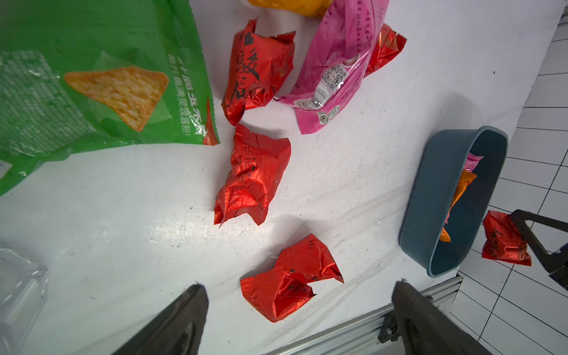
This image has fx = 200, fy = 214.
Q1. If the robot shifts sideways to the camera's right, does it go toward or away from the red tea bag at (504, 242)?
A1. Toward.

Q2. Suppose two copies of the red tea bag at (504, 242) slid sideways at the same speed in opposite directions. Which way, right or left, is the one that exits the photo last going?
A2. Left.

